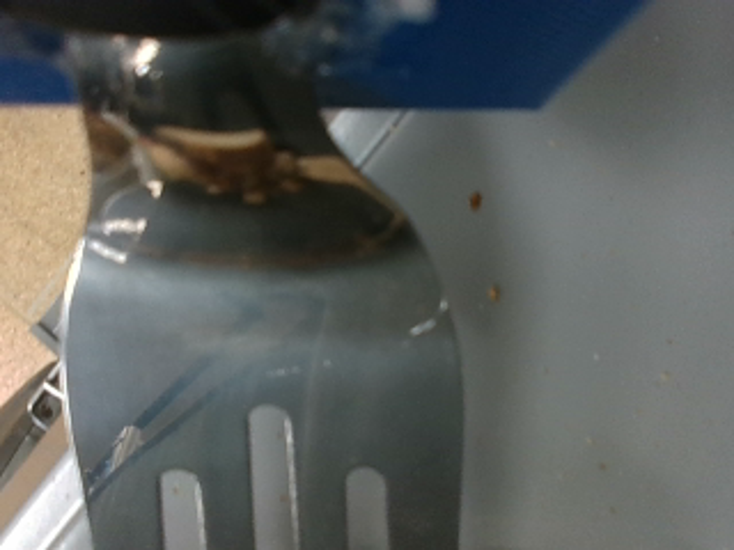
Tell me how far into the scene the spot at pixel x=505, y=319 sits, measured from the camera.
Approximately 13.0 centimeters
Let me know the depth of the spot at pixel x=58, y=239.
Approximately 37.7 centimeters
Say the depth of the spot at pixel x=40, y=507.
Approximately 13.8 centimeters
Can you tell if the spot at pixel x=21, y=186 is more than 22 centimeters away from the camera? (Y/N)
Y
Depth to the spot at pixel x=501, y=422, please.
Approximately 13.4 centimeters
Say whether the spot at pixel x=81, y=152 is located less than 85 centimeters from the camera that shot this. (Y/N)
Y
